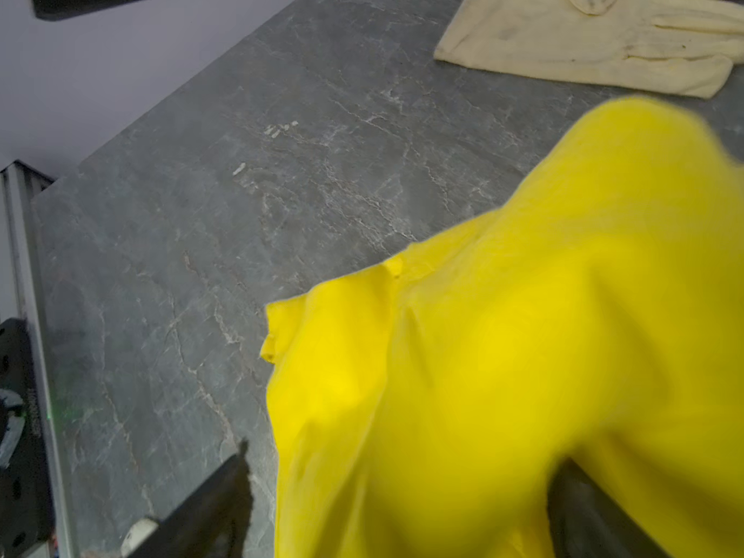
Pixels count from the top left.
Query: Fingertips to the cream glove near (667, 40), what's the distance? Tell me briefly.
Result: Close to 34.5 cm.
